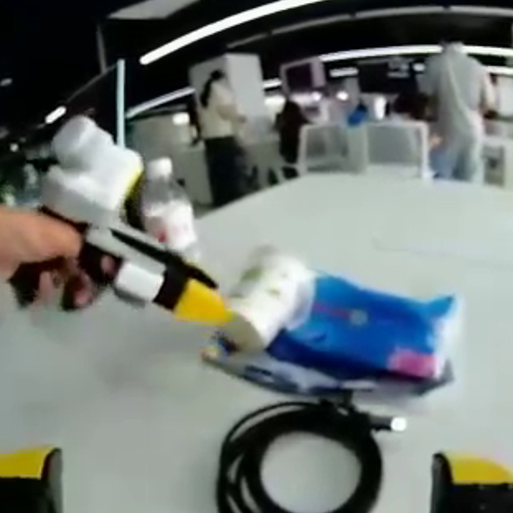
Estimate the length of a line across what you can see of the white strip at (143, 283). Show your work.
Actual size ≈ 3.5 cm
Opposite edges: (117, 273), (158, 290)
Size in the image = √((158 - 117)² + (290 - 273)²) = 44 px
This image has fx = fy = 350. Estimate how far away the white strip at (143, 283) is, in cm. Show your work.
Distance = focal length · actual size / size in the image = 350 · 3.5 / 44 = 27.8 cm
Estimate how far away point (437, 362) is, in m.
0.22
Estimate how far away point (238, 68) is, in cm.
452.8
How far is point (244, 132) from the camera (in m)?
3.38
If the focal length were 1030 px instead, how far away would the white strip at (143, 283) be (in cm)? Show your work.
Distance = focal length · actual size / size in the image = 1030 · 3.5 / 44 = 81.9 cm
